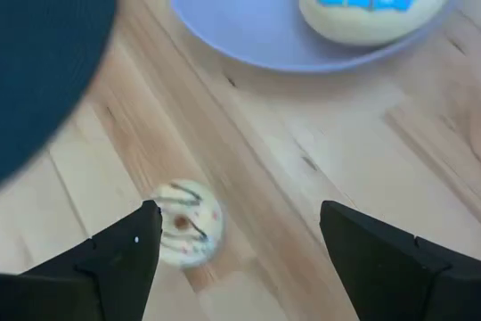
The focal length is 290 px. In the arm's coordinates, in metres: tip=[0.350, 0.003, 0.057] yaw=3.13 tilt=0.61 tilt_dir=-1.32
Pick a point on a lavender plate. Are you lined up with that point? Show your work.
Lavender plate: at (258, 30)
Where the gripper would land if lowered straight down: (252, 220)
Error right in the picture ≈ 0.008 m
Error up in the picture ≈ 0.126 m
Picture right, in the arm's axes = (cos(yaw), sin(yaw)) = (cos(3.13), sin(3.13)) = (-1.000, 0.012)
Picture up, in the arm's axes = (-sin(yaw), cos(yaw)) = (-0.012, -1.000)
Move = error right × picture right + error up × picture up = 0.008 × (-1.000, 0.012) + 0.126 × (-0.012, -1.000) = (-0.010, -0.126) m
Target = tip + move = (0.350, 0.003) + (-0.010, -0.126) = (0.340, -0.123) m
Distance to move = √((-0.010)² + (-0.126)²) = 0.126 m
Lined up (within 0.02 m)? 0.126 ≥ 0.02, so no
